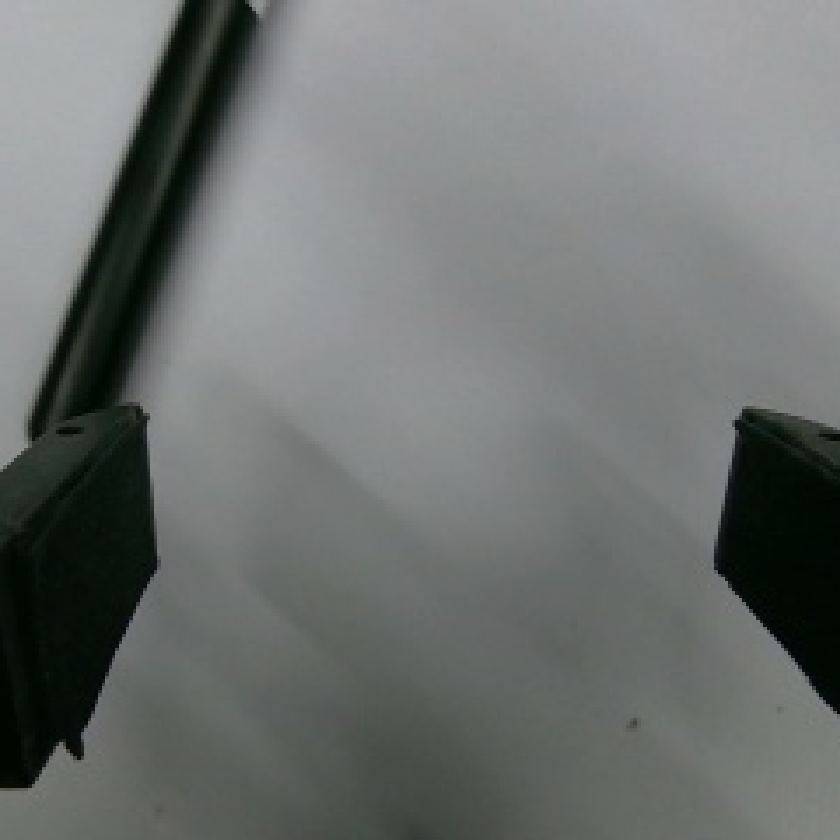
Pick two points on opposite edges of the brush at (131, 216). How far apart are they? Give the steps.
Physical size: about 1.1 cm
Edges: (105, 207), (178, 233)
Size in the image = sqrt((178 - 105)^2 + (233 - 207)^2) = 77 px
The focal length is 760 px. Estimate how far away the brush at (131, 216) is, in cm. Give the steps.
Depth = focal length * physical size / size in the image = 760 * 1.1 / 77 = 10.9 cm
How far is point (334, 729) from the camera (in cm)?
12.1
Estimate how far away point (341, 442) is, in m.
0.121
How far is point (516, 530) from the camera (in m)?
0.121
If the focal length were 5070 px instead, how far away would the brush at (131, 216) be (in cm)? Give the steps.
Depth = focal length * physical size / size in the image = 5070 * 1.1 / 77 = 72.4 cm
